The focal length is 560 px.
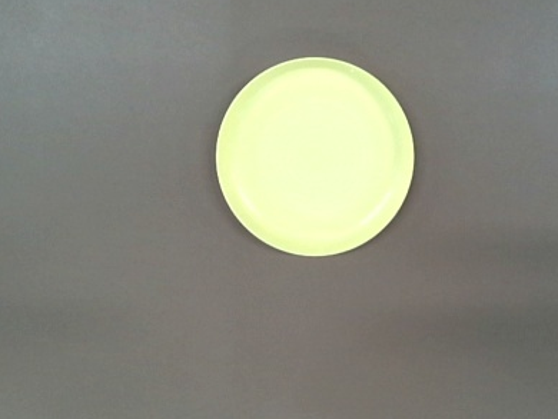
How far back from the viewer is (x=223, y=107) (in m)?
0.538

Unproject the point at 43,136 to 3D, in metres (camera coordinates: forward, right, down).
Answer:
(0.555, -0.227, -0.070)

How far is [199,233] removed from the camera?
1.833 feet

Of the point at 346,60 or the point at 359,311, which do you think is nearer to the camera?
the point at 346,60

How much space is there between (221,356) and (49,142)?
274mm

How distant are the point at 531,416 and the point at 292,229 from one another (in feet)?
1.070

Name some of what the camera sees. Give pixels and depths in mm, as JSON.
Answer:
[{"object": "yellow plate", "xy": [316, 156], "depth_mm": 533}]

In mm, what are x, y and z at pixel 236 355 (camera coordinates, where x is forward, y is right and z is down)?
(576, -44, 153)

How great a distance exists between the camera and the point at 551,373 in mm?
553

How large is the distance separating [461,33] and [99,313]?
45.2 centimetres

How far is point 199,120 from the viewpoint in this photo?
541mm

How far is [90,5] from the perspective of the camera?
532mm

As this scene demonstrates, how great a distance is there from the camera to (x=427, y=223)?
0.540 m

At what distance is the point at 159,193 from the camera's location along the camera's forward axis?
1.822ft

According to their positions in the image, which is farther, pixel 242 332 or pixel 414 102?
pixel 242 332

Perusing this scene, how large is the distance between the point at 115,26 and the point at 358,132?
0.247 metres

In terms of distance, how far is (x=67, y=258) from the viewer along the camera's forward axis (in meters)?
0.573
